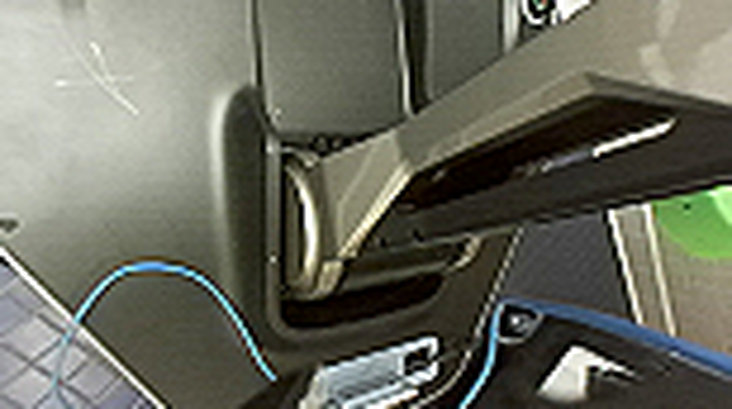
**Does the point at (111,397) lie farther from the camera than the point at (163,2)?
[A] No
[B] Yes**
[B] Yes

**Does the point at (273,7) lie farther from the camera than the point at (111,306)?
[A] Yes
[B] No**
[A] Yes

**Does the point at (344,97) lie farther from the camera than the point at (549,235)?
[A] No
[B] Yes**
[A] No

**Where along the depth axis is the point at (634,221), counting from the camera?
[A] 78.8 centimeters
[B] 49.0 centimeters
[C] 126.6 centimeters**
[C] 126.6 centimeters

